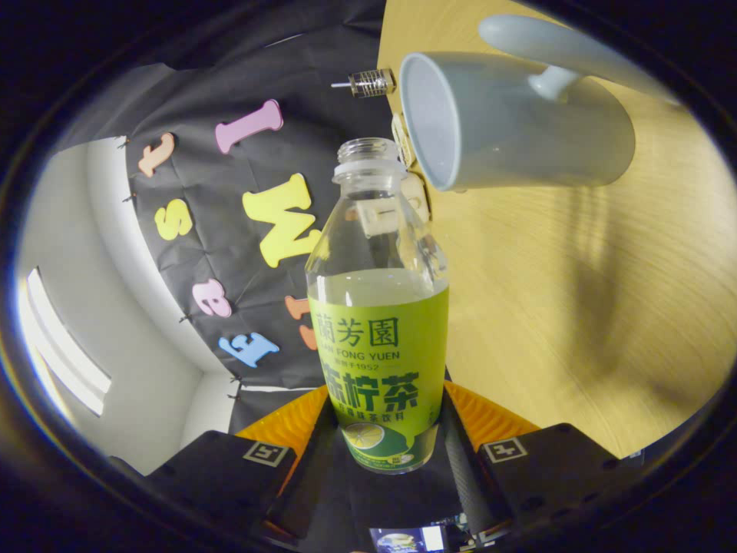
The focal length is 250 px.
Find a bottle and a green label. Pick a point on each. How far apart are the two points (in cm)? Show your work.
Bottle: pixel (377, 263), depth ≈ 8.5 cm
Green label: pixel (380, 340), depth ≈ 8.5 cm
Offset in the image plane ≈ 3.1 cm
Depth offset = 8.5 - 8.5 = 0.0 cm
Straight-line distance = sqrt(offset in the image plane^2 + depth offset^2) = sqrt(3.1^2 + 0.0^2) = 3.1 cm
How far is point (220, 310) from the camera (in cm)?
105.5
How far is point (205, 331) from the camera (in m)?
1.139
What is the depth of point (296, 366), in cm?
126.8
